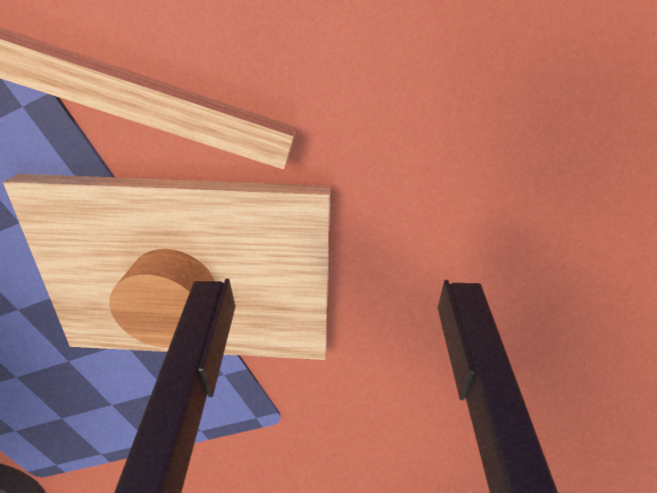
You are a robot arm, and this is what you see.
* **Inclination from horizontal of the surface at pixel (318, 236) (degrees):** 0
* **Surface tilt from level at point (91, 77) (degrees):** 0
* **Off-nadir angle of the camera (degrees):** 31
